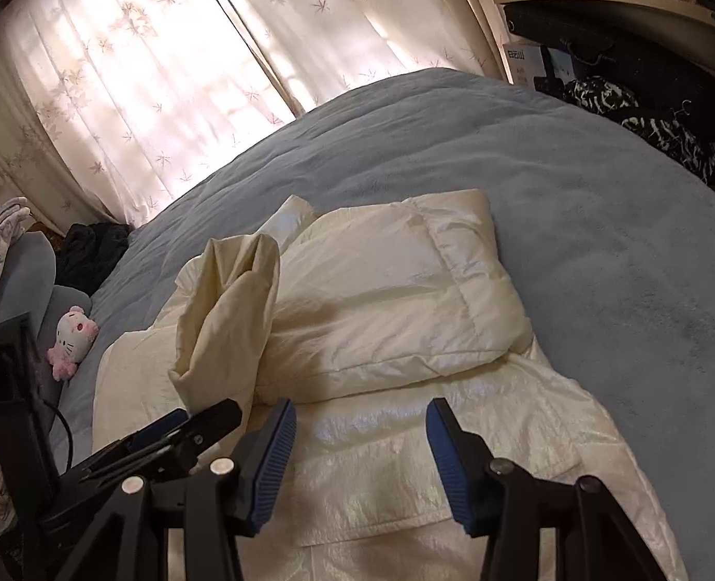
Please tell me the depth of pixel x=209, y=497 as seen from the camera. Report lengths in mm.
Close to 56 millimetres.
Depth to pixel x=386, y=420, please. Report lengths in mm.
Somewhere near 193 millimetres.
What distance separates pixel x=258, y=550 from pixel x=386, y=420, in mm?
About 133 millimetres, straight-line.
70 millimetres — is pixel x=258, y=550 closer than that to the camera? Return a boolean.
False
